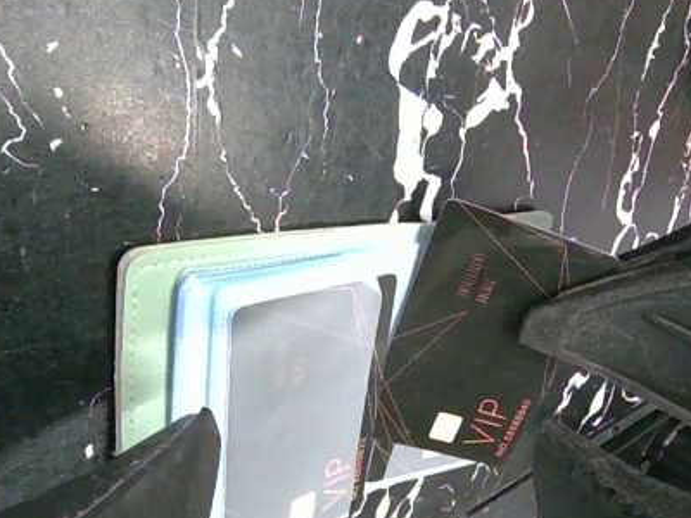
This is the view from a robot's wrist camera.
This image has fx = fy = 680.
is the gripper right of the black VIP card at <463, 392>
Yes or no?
no

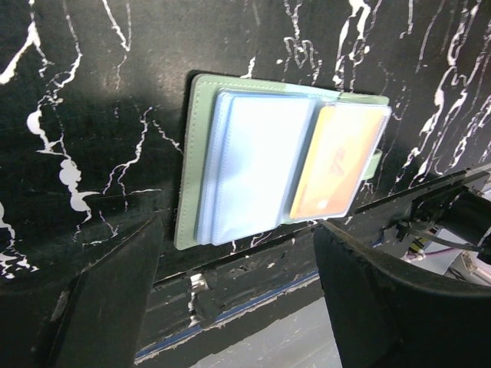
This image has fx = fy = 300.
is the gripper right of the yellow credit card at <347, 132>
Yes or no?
no

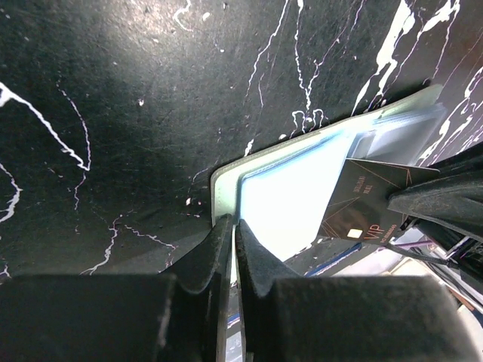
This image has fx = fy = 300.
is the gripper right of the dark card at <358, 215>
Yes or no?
no

